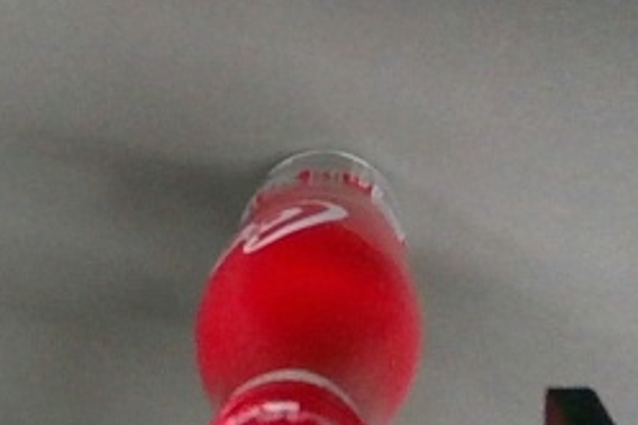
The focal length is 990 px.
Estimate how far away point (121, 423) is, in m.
0.33
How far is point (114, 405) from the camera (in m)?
0.33
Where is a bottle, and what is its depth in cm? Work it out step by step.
Location: (306, 323)
Edges: (201, 368), (413, 368)
Size in pixels = 413 - 201 = 212 px
Real size ≈ 4.2 cm
Depth = focal length * real size / size in pixels = 990 * 4.2 / 212 = 19.6 cm
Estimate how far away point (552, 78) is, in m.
0.32
